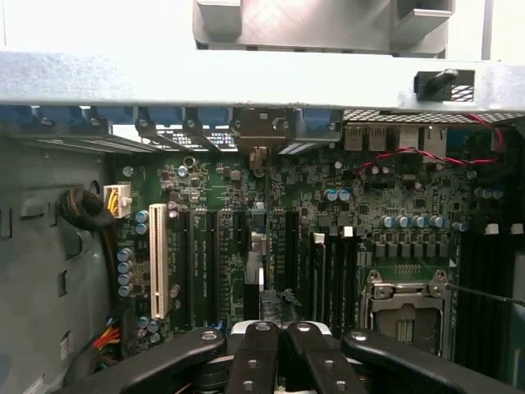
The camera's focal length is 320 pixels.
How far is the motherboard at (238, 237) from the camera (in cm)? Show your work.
Real span ≈ 27.3 cm
Endpoints: (118, 235), (460, 242)
Span in the image = sqrt((460 - 118)^2 + (242 - 235)^2) = 342 px
Depth = focal length * real span / span in the image = 320 * 27.3 / 342 = 25.5 cm
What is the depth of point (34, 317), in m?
0.167
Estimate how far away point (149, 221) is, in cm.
24.7
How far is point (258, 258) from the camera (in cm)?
19.4
